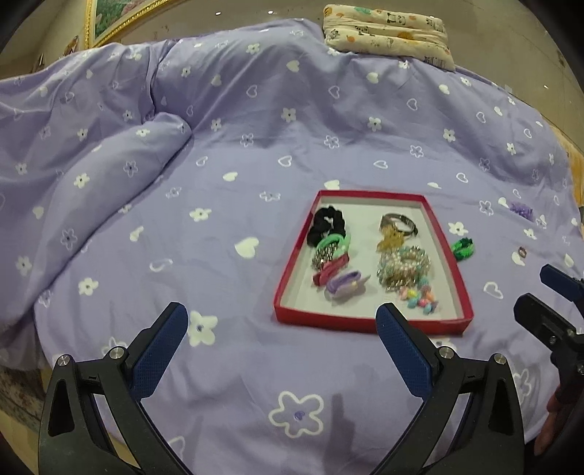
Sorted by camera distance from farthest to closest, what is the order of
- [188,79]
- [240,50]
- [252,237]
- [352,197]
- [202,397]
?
[188,79]
[240,50]
[352,197]
[252,237]
[202,397]

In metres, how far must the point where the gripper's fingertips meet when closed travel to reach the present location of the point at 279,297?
0.106

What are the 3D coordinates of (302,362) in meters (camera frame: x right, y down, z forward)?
(0.018, 0.107, 0.177)

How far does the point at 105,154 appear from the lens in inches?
16.76

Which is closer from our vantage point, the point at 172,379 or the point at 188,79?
the point at 172,379

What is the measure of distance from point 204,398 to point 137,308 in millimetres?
165

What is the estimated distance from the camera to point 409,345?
0.070m

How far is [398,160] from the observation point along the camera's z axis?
50.7cm

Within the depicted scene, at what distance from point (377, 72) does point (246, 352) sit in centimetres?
73.7

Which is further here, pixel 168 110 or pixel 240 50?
pixel 168 110

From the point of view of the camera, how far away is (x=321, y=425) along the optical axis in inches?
5.00

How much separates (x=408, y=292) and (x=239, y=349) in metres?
0.194

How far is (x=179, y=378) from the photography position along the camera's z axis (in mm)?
177

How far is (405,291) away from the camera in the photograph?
229mm

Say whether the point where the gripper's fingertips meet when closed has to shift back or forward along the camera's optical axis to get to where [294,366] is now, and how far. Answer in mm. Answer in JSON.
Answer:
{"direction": "forward", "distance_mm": 44}

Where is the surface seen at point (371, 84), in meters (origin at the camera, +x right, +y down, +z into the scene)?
(0.258, -0.451, 0.500)

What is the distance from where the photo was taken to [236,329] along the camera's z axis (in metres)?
0.221

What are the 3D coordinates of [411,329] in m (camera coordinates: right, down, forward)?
(0.055, 0.037, 0.078)

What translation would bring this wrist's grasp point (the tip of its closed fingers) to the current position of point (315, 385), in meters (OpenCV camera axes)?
(0.027, 0.083, 0.024)

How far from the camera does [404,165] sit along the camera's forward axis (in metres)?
0.490

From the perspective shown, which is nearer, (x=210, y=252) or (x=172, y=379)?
(x=172, y=379)

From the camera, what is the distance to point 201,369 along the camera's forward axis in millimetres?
184

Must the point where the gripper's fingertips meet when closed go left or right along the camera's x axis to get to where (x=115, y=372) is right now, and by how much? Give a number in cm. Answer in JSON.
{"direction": "left", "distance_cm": 5.6}

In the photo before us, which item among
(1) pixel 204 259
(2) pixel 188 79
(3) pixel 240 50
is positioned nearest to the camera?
(1) pixel 204 259

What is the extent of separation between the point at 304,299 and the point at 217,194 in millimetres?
323

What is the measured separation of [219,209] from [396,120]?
542 mm

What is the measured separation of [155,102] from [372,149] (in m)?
0.785
